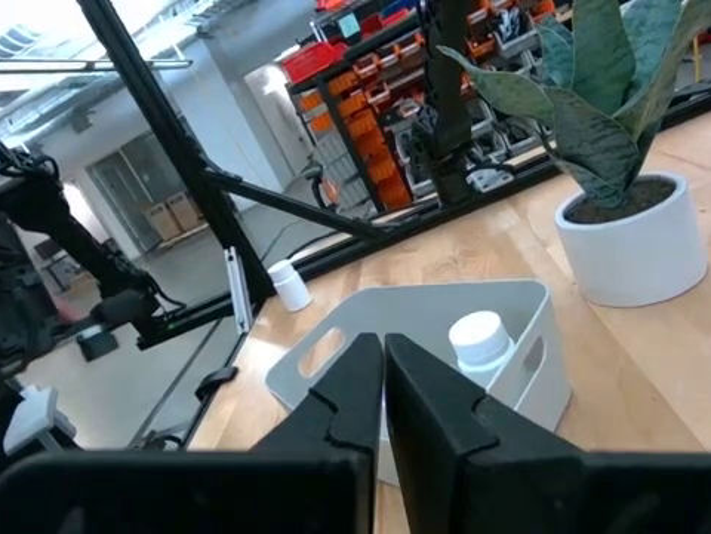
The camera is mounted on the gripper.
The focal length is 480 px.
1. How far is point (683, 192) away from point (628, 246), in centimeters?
5.4
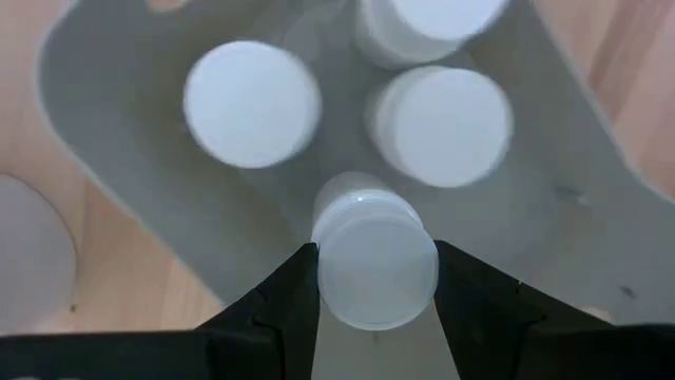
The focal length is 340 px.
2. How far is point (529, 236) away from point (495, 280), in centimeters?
14.3
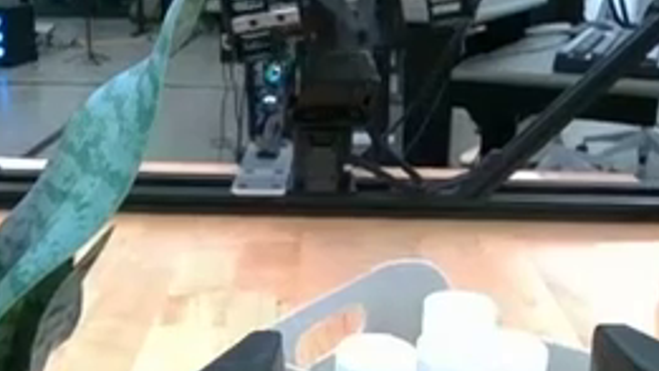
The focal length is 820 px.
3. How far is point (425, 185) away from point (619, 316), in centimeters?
26.9
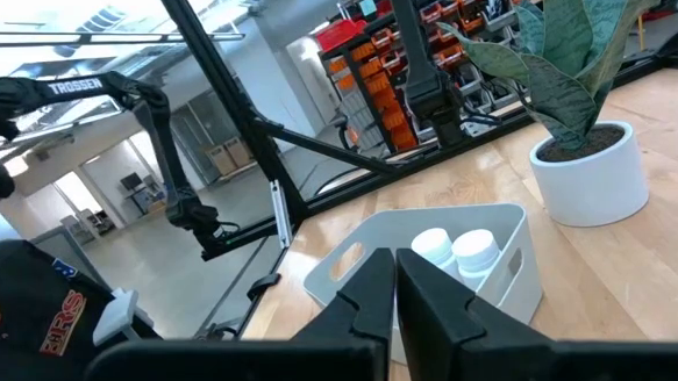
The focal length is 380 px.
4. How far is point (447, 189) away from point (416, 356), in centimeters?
57.4
